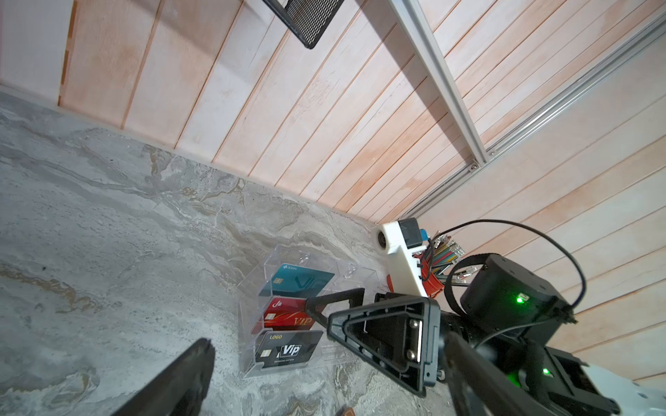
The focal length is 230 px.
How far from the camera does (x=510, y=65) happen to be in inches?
21.47

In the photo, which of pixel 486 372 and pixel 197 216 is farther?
pixel 197 216

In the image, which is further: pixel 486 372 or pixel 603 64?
pixel 603 64

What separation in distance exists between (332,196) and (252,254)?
35.0 centimetres

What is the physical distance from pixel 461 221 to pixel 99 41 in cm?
92.6

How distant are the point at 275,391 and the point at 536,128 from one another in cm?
92.1

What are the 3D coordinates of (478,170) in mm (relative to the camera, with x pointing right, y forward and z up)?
(502, 768, 138)

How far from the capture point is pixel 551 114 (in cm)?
67.8

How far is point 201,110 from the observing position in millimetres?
383

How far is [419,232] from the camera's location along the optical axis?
262mm

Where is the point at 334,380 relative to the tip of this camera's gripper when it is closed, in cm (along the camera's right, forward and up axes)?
(1.3, 24.2, -17.1)

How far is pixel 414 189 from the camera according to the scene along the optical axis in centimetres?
80.9

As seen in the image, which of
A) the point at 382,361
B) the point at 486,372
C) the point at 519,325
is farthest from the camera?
the point at 519,325

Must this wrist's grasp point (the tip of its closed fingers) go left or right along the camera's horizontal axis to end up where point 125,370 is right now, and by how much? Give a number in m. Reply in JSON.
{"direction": "left", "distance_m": 0.171}

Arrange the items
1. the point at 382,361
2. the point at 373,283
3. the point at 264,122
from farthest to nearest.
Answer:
the point at 373,283 > the point at 264,122 > the point at 382,361

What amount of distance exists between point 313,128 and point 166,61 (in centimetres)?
25.6

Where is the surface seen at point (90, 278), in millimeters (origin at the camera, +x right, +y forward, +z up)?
(-220, 217, -55)

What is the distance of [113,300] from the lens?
0.219 metres

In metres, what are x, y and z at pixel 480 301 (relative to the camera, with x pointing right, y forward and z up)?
(0.153, 0.232, -0.081)

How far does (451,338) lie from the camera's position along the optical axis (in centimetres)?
8.7

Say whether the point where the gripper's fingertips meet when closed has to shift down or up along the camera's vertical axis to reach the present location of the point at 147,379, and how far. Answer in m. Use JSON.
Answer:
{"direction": "down", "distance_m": 0.084}

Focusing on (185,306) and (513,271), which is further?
(185,306)

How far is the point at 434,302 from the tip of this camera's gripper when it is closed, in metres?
0.132

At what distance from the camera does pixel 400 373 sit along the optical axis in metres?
0.177

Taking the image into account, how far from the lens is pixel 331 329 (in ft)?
0.591

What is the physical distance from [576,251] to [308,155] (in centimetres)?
73.3

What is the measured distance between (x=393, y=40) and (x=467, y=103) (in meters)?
0.293
